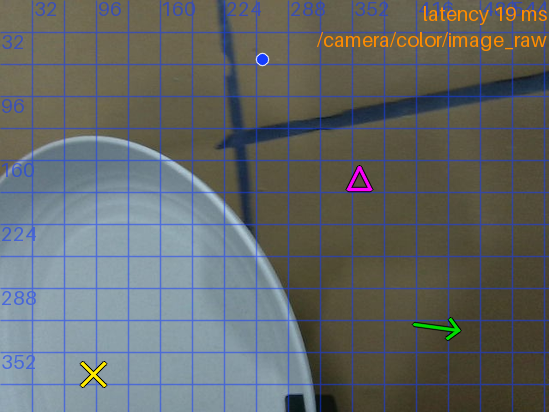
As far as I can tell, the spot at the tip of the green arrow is 228 millimeters from the camera.
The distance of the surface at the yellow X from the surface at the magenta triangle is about 190 millimeters.
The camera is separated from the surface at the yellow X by 215 millimeters.
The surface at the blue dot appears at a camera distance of 271 millimeters.
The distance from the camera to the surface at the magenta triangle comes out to 249 millimeters.
